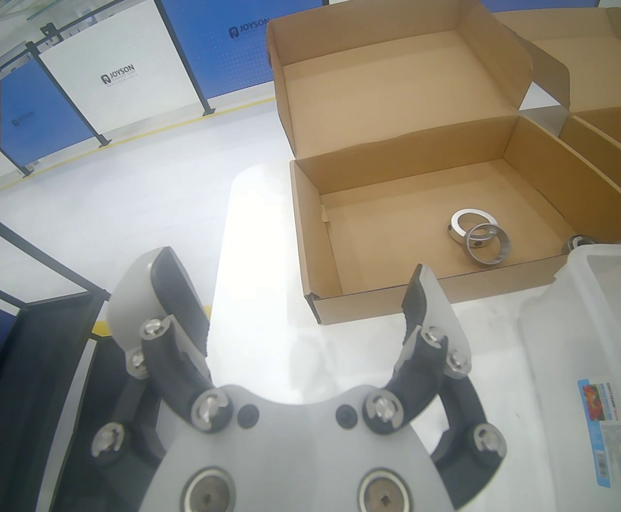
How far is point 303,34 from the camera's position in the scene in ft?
1.162

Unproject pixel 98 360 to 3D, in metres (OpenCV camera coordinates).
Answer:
(-0.950, 0.480, 1.044)

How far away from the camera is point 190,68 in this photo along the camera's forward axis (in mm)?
2302

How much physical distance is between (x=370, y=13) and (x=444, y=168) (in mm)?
272

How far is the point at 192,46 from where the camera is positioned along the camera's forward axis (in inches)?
84.13

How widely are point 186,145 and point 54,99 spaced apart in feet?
5.991

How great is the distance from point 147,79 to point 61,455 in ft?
10.527

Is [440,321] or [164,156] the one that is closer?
[440,321]

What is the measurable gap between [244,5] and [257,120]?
94.7 centimetres

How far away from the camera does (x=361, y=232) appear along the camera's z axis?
0.306 metres

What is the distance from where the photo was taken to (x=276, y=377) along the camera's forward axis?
0.752ft

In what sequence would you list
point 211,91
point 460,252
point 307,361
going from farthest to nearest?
1. point 211,91
2. point 460,252
3. point 307,361

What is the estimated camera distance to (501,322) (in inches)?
8.43

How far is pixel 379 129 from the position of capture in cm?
31.3

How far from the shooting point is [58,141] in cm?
281.9

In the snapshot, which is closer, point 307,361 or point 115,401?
point 307,361

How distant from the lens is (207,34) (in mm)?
2060

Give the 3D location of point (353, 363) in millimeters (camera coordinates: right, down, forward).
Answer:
(53, 101, 222)

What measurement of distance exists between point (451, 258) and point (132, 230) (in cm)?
196.1

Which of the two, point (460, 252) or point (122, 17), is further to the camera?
point (122, 17)

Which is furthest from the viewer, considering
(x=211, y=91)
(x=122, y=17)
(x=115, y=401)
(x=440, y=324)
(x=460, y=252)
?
(x=211, y=91)

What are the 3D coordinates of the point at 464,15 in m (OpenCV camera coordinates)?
(0.265, -0.391, 0.328)

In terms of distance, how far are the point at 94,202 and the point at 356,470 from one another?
2.767 m
